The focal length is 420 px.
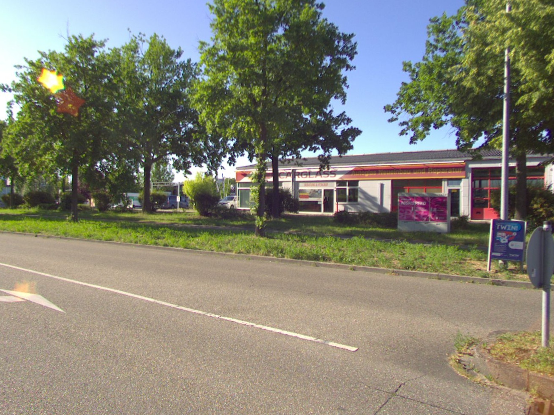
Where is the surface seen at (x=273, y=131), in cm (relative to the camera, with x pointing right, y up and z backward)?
(-15, 305, -1747)

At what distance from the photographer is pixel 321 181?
35439 mm

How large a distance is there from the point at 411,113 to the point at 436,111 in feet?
7.36

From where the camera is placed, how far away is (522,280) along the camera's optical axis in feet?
30.4

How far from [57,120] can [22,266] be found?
1140 centimetres

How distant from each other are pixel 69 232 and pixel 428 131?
16.4 meters

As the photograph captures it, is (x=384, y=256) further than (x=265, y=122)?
No

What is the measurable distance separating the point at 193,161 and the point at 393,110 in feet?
45.5

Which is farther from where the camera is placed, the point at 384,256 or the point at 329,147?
the point at 329,147

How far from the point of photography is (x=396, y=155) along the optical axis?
3812cm

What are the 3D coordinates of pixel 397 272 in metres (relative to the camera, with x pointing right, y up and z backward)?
(2.81, -1.47, -10.38)

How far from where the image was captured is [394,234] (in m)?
18.9

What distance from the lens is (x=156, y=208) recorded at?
32.8m

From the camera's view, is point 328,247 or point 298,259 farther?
point 328,247

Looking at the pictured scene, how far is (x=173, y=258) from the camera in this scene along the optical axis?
12.1 metres

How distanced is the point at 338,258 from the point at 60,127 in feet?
48.8

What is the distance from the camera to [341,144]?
22.4 meters

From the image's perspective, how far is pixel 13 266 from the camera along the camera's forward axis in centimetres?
947

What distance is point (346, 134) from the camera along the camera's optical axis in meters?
22.5

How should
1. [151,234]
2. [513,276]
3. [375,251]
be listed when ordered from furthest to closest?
[151,234] > [375,251] > [513,276]

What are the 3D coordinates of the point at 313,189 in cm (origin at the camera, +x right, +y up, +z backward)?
(299, 147, -3586)

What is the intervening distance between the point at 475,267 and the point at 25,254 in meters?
12.2

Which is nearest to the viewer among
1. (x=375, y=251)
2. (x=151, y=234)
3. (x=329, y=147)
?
(x=375, y=251)
